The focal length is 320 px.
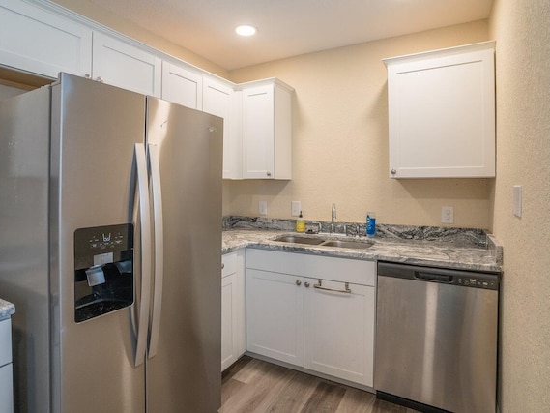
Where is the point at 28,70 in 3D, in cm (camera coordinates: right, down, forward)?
(-113, -62, 145)

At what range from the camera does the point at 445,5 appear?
2.08 m

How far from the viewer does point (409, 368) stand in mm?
1889

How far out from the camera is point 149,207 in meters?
1.33

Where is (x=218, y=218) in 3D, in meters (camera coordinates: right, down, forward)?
(-0.31, 0.06, 1.75)

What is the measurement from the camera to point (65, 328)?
3.60ft

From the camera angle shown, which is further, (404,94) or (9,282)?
(404,94)

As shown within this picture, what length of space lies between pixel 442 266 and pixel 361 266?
1.46 ft

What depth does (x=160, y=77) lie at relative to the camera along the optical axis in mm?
2130

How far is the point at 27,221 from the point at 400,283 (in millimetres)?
1852

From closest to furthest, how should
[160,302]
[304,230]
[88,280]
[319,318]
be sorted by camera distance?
[88,280] → [160,302] → [319,318] → [304,230]

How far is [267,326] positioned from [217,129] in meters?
1.45

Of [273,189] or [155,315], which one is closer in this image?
[155,315]

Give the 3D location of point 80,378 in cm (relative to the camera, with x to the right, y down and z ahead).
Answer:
(-70, 62, 114)

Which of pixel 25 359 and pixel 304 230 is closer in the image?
pixel 25 359

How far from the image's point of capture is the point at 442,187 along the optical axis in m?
2.39

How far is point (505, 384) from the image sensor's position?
1534 mm

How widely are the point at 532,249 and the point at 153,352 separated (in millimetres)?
1524

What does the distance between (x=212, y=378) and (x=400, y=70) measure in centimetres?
226

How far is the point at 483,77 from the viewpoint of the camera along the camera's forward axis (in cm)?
195

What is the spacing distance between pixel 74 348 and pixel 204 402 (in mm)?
844

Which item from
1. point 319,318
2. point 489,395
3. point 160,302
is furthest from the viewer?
point 319,318

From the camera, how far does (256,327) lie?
238 centimetres
